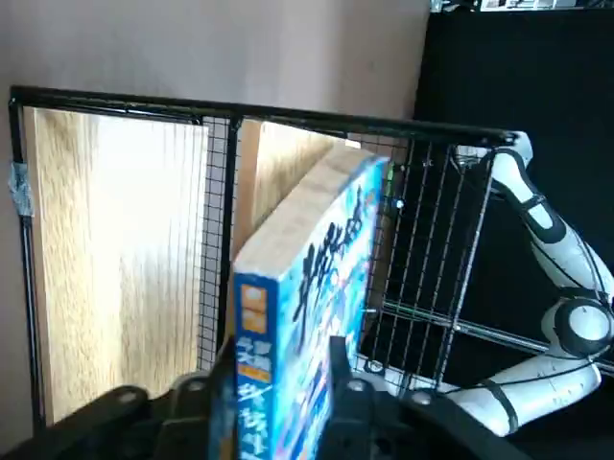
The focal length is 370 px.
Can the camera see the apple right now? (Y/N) N
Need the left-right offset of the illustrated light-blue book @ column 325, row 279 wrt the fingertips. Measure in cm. Probably 1.5 cm right.
